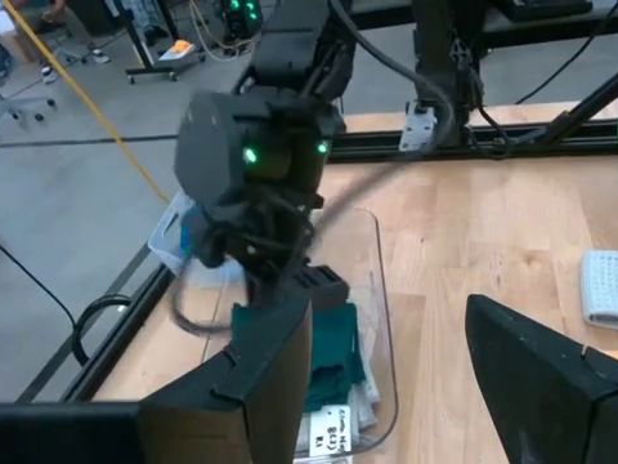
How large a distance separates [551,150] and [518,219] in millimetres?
163

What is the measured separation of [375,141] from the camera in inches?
28.72

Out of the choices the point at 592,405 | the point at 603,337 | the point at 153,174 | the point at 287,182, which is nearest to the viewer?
the point at 592,405

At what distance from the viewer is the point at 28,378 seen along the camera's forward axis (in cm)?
168.2

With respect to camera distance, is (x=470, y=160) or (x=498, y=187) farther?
(x=470, y=160)

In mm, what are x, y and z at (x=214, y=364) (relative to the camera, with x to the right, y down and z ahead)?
(-16, 22, 71)

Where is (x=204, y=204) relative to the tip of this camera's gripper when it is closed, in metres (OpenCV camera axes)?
(-0.095, -0.040, 0.199)

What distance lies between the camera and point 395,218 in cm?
58.1

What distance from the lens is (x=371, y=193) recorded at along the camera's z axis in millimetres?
640

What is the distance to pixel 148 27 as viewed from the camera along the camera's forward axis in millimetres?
4544

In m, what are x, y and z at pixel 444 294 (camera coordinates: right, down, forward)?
(0.155, 0.071, 0.462)

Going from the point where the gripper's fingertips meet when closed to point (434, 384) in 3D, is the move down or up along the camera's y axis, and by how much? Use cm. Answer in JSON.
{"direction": "down", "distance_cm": 12.5}

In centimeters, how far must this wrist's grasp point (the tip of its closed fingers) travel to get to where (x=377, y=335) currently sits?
35.1

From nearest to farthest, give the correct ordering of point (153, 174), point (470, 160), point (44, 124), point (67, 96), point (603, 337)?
point (603, 337) → point (470, 160) → point (153, 174) → point (44, 124) → point (67, 96)

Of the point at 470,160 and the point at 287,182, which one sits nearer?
the point at 287,182

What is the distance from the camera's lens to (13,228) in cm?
266.6

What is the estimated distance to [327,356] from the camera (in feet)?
1.196

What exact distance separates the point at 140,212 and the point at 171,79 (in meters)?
2.300

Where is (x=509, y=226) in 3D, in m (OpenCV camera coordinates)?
(0.258, -0.008, 0.515)

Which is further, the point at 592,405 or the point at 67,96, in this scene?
the point at 67,96

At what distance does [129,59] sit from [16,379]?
4.051 meters

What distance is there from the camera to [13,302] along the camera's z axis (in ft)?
6.851

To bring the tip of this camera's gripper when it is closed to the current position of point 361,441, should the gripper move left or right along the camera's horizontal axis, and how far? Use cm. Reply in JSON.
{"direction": "right", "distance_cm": 2.6}

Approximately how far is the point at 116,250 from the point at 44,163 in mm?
1684

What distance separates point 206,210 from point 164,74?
4611 mm

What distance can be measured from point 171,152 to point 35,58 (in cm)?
305.0

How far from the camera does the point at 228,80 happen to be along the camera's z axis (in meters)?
3.863
